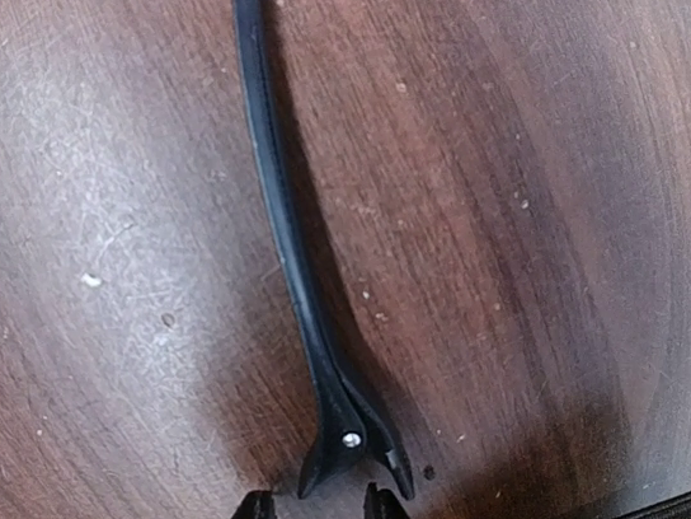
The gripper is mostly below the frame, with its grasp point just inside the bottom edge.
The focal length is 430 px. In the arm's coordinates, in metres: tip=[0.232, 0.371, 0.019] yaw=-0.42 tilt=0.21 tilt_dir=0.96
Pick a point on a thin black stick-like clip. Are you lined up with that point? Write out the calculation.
Thin black stick-like clip: at (355, 426)
Where the gripper would land: (318, 493)
Error right in the picture ≈ 0.008 m
Error up in the picture ≈ 0.021 m
Picture right, in the arm's axes = (cos(yaw), sin(yaw)) = (cos(-0.42), sin(-0.42)) = (0.913, -0.408)
Picture up, in the arm's axes = (-sin(yaw), cos(yaw)) = (0.408, 0.913)
Move = error right * picture right + error up * picture up = 0.008 * (0.913, -0.408) + 0.021 * (0.408, 0.913) = (0.016, 0.016) m
Goal = tip + move = (0.232, 0.371) + (0.016, 0.016) = (0.248, 0.387) m
Length of the move = sqrt(0.016^2 + 0.016^2) = 0.023 m
Lined up (within 0.02 m)? 0.023 >= 0.02, so no
